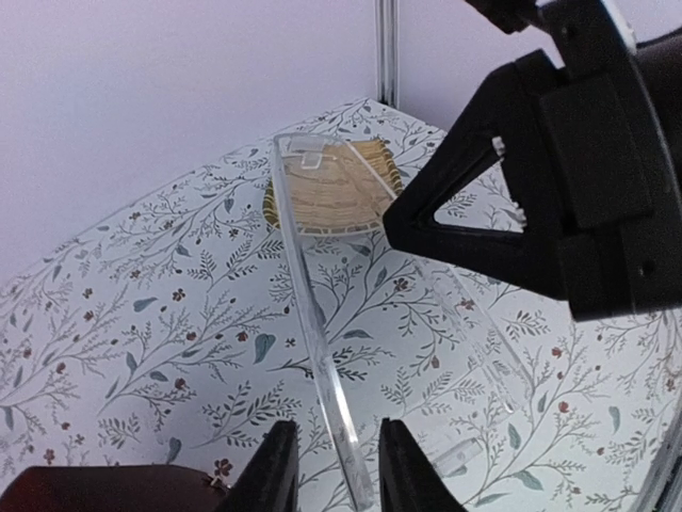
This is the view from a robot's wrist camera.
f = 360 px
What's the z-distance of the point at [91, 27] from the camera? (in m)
It's about 0.329 meters away.
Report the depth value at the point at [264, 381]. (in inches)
It's roughly 12.1 inches from the lens.
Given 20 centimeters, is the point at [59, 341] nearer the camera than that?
no
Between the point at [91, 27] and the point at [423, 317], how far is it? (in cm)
53.1 centimeters or so.
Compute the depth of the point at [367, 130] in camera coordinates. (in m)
The point at [367, 130] sits about 0.601 meters away.
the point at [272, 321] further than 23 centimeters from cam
yes
